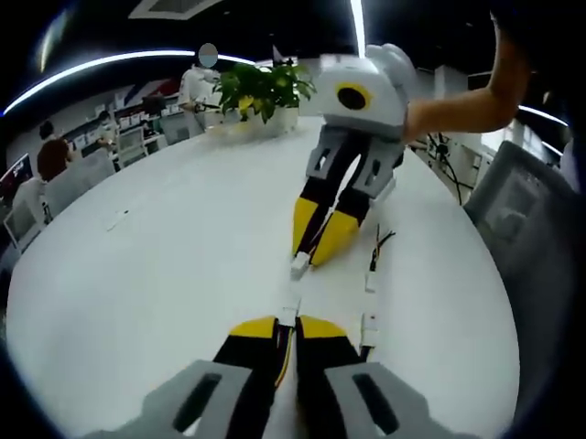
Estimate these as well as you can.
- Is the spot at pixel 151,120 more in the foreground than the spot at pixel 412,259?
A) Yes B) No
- B)
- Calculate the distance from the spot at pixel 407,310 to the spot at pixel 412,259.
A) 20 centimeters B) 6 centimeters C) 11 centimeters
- B)
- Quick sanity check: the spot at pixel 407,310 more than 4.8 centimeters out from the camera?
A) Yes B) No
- A)
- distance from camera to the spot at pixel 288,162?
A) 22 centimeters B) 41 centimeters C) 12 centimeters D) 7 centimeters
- B)
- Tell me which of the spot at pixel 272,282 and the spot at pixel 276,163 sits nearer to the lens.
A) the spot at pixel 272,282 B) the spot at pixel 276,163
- A)
